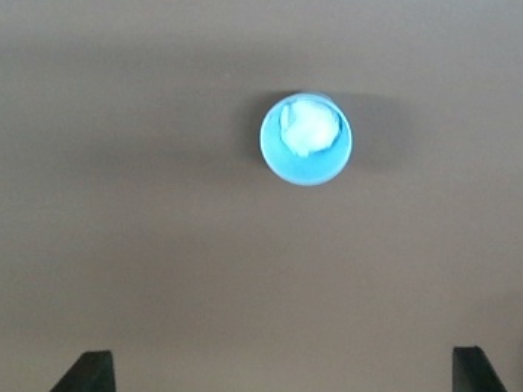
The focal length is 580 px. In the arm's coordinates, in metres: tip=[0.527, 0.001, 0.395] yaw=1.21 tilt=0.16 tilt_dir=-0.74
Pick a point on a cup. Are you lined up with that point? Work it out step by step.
Cup: at (305, 130)
Where the gripper would land: (332, 104)
Offset right in the image: about -0.026 m
Offset up in the image: about -0.026 m
Image right, in the arm's axes = (cos(yaw), sin(yaw)) = (cos(1.21), sin(1.21)) = (0.353, 0.936)
Image up, in the arm's axes = (-sin(yaw), cos(yaw)) = (-0.936, 0.353)
Move = offset right * image right + offset up * image up = -0.026 * (0.353, 0.936) + (-0.026) * (-0.936, 0.353) = (0.015, -0.034) m
Goal = tip + move = (0.527, 0.001) + (0.015, -0.034) = (0.542, -0.033) m
Length of the move = sqrt(0.015^2 + (-0.034)^2) = 0.037 m
Lined up (within 0.02 m)? 0.037 >= 0.02, so no
